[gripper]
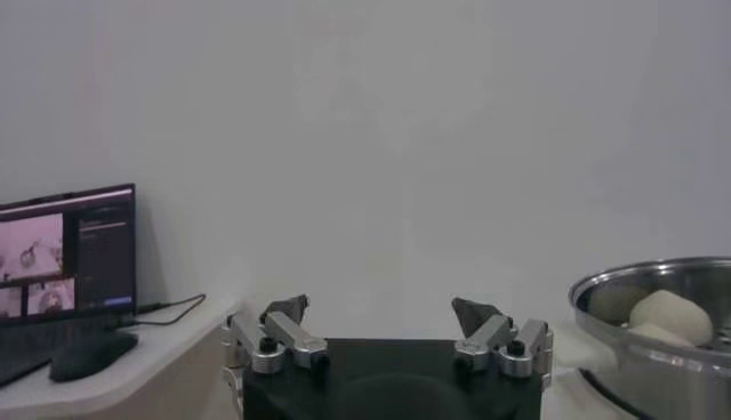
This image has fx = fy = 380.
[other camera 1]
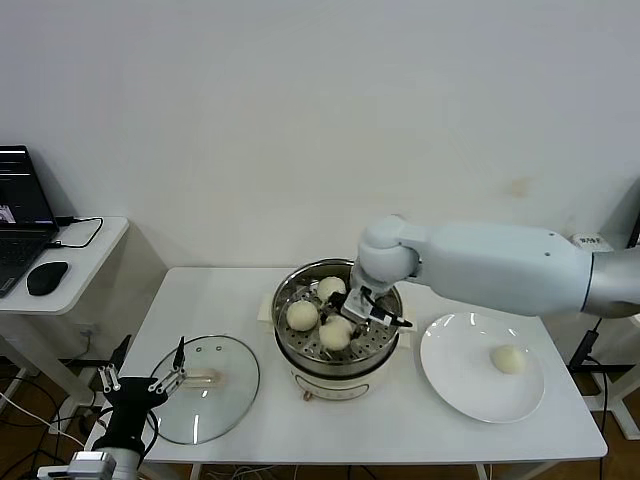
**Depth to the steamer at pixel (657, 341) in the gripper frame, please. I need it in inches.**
11.5 in

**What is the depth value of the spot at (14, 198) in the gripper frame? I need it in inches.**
31.1 in

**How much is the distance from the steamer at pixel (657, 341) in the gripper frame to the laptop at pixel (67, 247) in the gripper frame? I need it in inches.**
36.7 in

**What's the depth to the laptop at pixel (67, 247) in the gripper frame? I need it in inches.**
29.0 in

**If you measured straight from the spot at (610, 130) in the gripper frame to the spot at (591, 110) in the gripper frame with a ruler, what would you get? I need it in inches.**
1.9 in

